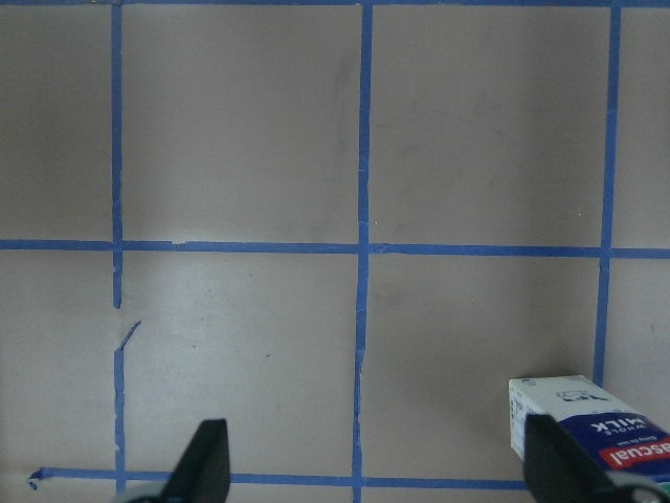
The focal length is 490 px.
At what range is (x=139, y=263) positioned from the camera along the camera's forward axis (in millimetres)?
486

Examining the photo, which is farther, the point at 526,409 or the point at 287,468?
the point at 287,468

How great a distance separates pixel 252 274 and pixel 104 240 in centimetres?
15.2

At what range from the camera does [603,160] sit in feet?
1.542

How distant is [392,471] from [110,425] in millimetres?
292

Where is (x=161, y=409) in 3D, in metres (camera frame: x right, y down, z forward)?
(-0.179, 0.161, 0.496)

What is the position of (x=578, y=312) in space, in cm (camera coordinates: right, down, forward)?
(23.8, 6.0, 48.1)

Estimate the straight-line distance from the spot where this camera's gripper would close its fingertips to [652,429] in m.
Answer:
0.293

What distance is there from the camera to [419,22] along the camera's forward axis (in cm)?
46.4

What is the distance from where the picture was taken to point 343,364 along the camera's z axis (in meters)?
0.489

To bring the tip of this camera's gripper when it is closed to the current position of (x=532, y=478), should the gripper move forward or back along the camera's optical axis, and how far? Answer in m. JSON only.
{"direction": "back", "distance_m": 0.020}

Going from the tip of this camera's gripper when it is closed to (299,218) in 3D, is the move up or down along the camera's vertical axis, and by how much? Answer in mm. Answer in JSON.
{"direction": "up", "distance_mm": 90}

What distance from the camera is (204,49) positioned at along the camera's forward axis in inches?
18.49

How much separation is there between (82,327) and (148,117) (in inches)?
8.67

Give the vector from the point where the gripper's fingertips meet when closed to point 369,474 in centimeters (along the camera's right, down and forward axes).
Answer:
(2.1, 16.9, 33.6)

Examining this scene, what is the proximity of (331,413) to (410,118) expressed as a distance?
0.303 metres

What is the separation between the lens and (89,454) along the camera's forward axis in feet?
1.644

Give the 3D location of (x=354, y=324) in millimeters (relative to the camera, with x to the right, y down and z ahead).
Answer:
(17, 73, 486)

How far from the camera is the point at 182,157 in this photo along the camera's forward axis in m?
0.478

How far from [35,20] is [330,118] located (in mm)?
304

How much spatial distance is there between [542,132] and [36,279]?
0.521 metres

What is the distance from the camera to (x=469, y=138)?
1.545 feet

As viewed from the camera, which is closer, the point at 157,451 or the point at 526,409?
the point at 526,409

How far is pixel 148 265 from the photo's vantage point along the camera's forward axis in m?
0.486
